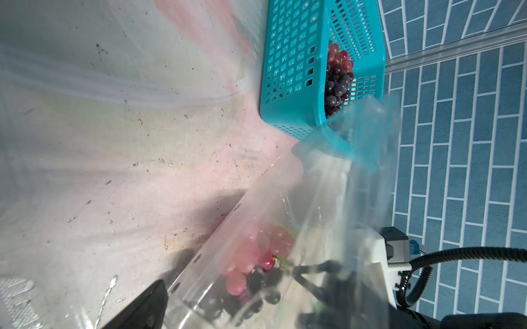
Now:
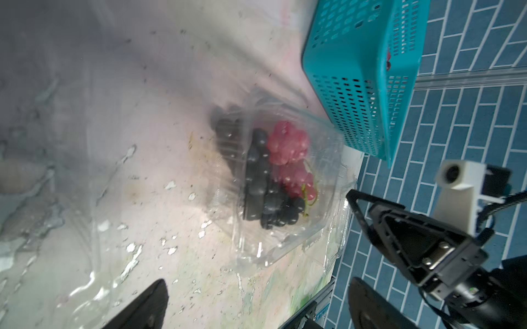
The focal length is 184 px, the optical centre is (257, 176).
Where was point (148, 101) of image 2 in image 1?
[118, 235]
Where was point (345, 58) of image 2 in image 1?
[294, 117]
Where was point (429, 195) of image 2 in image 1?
[424, 176]
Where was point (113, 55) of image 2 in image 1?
[80, 219]
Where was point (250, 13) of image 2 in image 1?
[196, 108]
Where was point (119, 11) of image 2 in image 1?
[76, 184]
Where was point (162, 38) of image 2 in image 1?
[118, 181]
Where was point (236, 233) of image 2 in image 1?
hidden
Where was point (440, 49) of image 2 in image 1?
[406, 33]
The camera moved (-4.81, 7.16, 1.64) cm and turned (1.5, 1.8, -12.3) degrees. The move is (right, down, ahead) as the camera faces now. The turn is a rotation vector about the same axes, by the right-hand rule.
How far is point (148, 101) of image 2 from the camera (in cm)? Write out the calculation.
Match in image 1: (118, 235)
Lens distortion: small
Without the rotation = (118, 235) rotated by (-1.5, -1.8, 12.3) degrees = (97, 209)
Parallax in y = 209 - 101 = 108 px
Pixels from centre = 209 - 176 = 33 px
Depth = (focal length * move down - pixels from centre * move ahead) / parallax = (184 * 7.16 - 33 * 1.64) / 108 = (1317.44 - 54.12) / 108 = 1263.32 / 108 = 11.7 cm
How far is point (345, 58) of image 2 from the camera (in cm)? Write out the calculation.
Match in image 1: (294, 117)
Lens distortion: small, but non-square pixels can throw off triangulation
Depth by eye ≈ 20.1 cm
